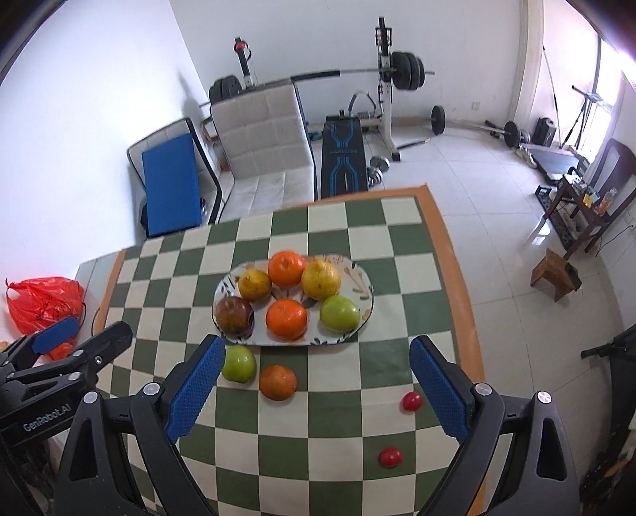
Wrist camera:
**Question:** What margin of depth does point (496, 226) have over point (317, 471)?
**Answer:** around 39.4 inches

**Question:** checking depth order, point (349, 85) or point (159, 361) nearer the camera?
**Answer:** point (159, 361)

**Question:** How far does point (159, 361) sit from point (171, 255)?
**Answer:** around 10.6 inches

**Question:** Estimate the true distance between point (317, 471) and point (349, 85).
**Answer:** around 91.9 inches

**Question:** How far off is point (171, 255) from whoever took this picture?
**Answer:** around 21.4 inches

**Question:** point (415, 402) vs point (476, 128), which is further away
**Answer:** point (476, 128)

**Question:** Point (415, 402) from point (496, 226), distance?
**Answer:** around 59.4 inches

